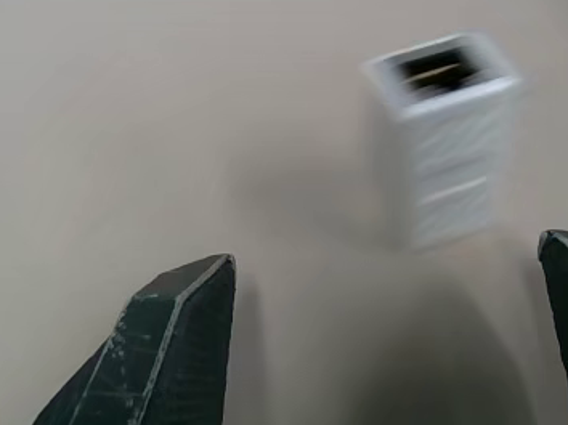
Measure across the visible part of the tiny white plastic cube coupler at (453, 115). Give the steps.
Actual size ≈ 3.5 cm
Endpoints: (437, 39), (478, 229)
Size in pixels = sqrt((478 - 437)^2 + (229 - 39)^2) = 194 px
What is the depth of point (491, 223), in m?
0.118
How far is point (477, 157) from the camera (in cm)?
10.4
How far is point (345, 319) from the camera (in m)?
0.109
